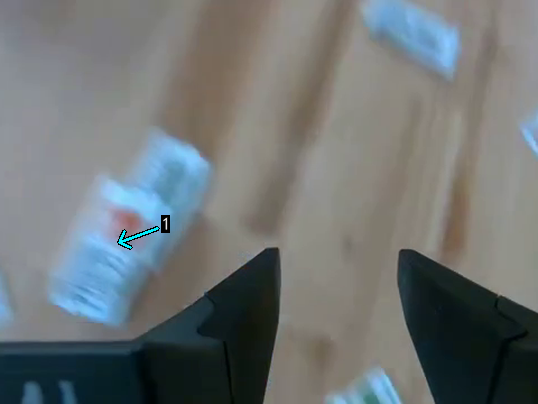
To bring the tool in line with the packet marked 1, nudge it left.
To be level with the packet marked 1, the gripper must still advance 6.4cm.
